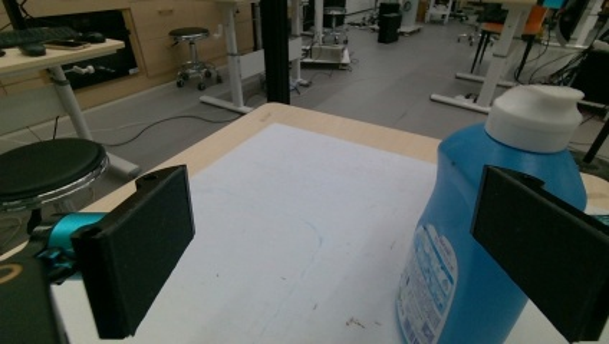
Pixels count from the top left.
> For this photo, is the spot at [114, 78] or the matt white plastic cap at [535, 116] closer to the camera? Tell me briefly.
The matt white plastic cap at [535, 116] is in front.
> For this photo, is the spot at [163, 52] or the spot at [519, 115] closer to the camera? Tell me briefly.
The spot at [519, 115] is in front.
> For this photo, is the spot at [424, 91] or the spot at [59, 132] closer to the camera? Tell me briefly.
The spot at [59, 132] is in front.
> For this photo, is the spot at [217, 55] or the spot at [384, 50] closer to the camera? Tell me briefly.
The spot at [217, 55] is in front.
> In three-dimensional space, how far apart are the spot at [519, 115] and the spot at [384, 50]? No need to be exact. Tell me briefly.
398 centimeters or so.
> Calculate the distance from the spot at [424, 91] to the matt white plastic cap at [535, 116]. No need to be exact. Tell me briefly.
About 273 centimeters, straight-line.
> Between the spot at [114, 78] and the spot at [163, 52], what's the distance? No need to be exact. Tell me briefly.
Roughly 44 centimeters in a straight line.
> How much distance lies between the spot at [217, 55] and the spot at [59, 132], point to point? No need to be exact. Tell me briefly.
Around 160 centimeters, point to point.
